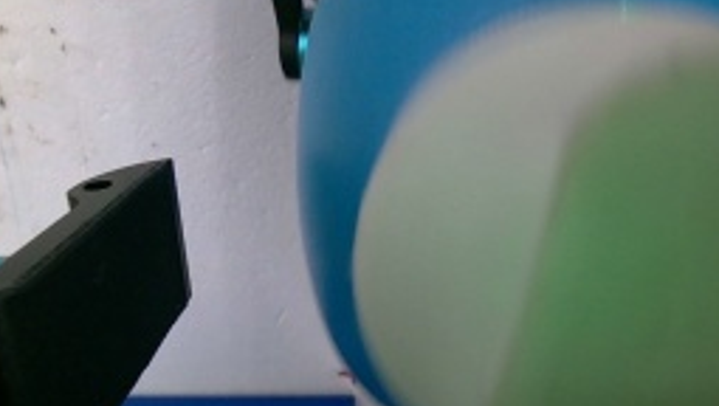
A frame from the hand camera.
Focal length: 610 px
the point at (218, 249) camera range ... 0.302 m
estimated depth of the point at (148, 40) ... 0.273 m
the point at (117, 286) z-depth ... 0.082 m
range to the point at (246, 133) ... 0.283 m
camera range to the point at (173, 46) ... 0.273 m
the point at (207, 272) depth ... 0.306 m
